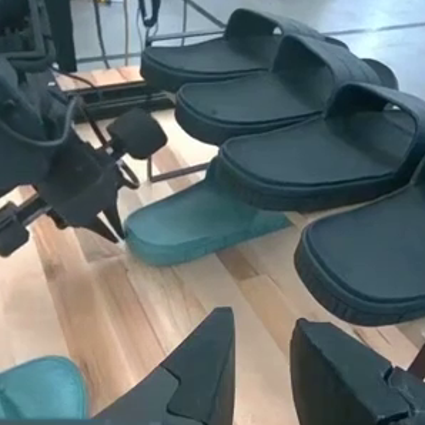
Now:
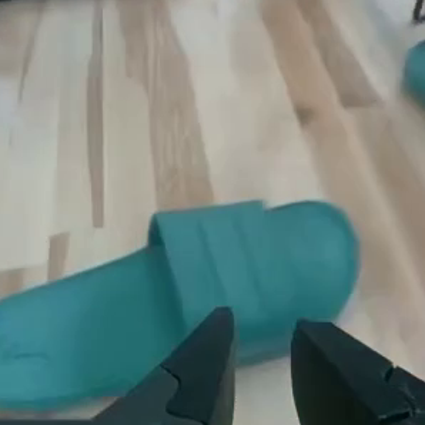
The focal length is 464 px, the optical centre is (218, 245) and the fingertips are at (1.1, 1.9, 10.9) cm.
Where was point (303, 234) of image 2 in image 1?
[38, 388]
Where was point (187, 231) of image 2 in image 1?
out of view
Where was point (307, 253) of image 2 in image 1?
[39, 404]
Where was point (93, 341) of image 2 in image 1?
out of view
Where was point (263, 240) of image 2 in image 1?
out of view
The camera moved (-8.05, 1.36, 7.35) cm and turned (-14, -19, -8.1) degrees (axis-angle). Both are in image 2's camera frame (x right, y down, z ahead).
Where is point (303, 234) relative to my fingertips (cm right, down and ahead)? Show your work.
Match in image 1: (38, 388)
Lens distortion: small
Without the rotation = (38, 388) rotated by (14, 19, 8.1) degrees = (195, 251)
Shift in x = 195 − 303 = -108 px
Pixels from centre = 195 − 218 = -23 px
Depth = (focal length × move right − pixels from centre × move ahead) ÷ shift = (464 × (-8.05) − (-23) × 7.35) ÷ (-108) = (-3735.2 − (-169.05)) ÷ (-108) = -3566.15 ÷ (-108) = 33.0 cm
Right of the camera = (x − centre x) × depth ÷ focal length = (303 − 218) × 33.0 ÷ 464 = 6.0 cm
Down from the camera = (y − centre y) × depth ÷ focal length = (234 − 245) × 33.0 ÷ 464 = -0.8 cm
From the fingertips = (right, down, depth) − fingertips = (6.0, -0.8, 33.0) − (1.1, 1.9, 10.9) = (4.9, -2.7, 22.1) cm
Between the fingers? no
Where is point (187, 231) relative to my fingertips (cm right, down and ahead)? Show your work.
Match in image 1: out of view, so can't triangulate
Estimated depth ≈ 28.4 cm
Right of the camera = (x − centre x) × depth ÷ focal length = (187 − 218) × 28.4 ÷ 464 = -1.9 cm
Down from the camera = (y − centre y) × depth ÷ focal length = (231 − 245) × 28.4 ÷ 464 = -0.9 cm
From the fingertips = (right, down, depth) − fingertips = (-1.9, -0.9, 28.4) − (1.1, 1.9, 10.9) = (-3.0, -2.8, 17.5) cm
Between the fingers? no
